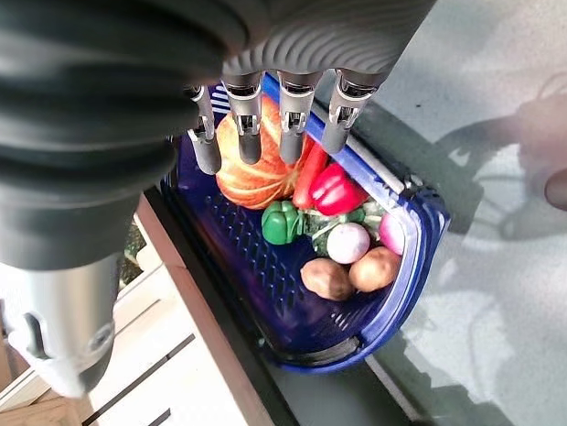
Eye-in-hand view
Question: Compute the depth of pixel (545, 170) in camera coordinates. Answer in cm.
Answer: 49.5cm

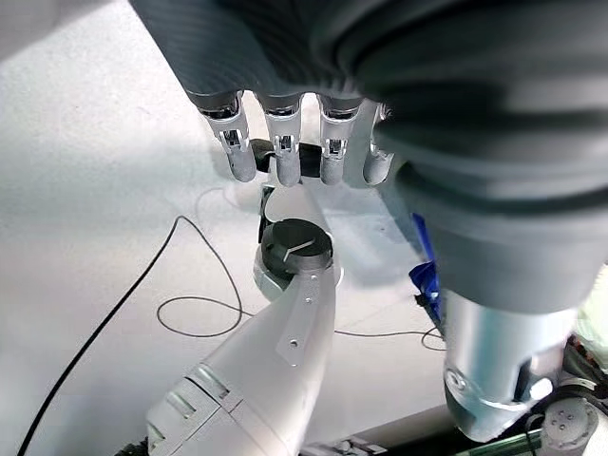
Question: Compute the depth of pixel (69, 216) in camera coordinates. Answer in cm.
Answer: 80.2cm

